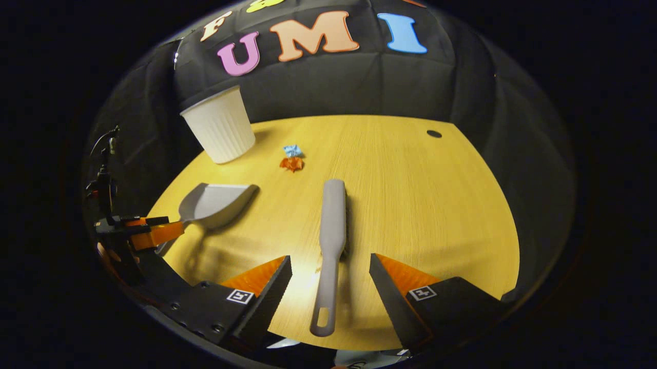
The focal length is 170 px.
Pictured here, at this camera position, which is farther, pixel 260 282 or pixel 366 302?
pixel 366 302

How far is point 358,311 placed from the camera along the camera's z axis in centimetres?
15.8

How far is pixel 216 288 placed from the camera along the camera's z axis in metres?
0.064

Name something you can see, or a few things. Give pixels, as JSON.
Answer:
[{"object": "broom", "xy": [331, 241]}, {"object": "dustpan", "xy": [215, 205]}]

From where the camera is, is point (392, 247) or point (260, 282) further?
point (392, 247)

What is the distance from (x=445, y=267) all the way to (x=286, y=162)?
0.409 metres

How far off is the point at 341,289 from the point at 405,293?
0.464ft

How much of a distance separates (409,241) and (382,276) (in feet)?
0.482

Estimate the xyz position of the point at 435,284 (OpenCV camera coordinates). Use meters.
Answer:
(0.065, 0.067, 0.069)

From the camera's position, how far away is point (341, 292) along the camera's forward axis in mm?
181

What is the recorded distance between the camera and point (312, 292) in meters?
0.185

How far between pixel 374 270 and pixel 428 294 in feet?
0.212

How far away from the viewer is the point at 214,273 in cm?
20.4

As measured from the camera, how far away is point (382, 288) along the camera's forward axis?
0.322 ft

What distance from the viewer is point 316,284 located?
194 millimetres

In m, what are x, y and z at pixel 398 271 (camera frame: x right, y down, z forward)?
(0.053, 0.073, 0.104)

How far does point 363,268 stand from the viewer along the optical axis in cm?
20.4
